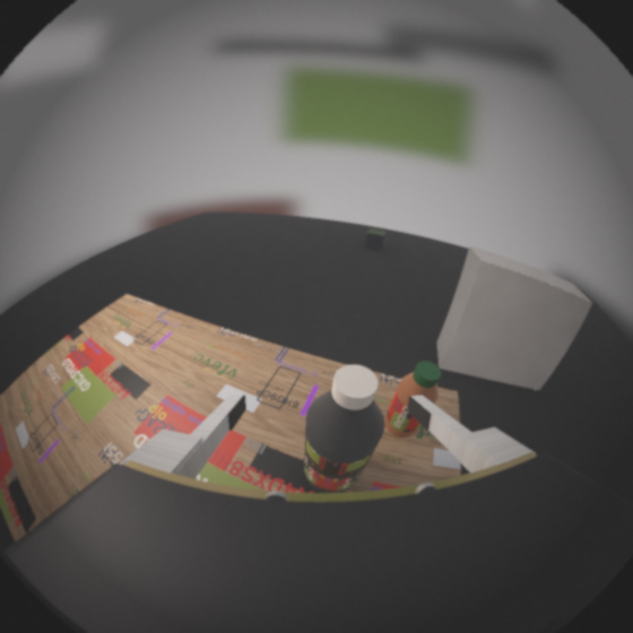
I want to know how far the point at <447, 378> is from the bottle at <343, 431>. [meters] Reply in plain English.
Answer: ~1.322 meters
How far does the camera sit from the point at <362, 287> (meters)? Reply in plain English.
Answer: 2.097 meters.
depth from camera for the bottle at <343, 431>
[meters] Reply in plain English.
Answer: The depth is 0.160 meters.
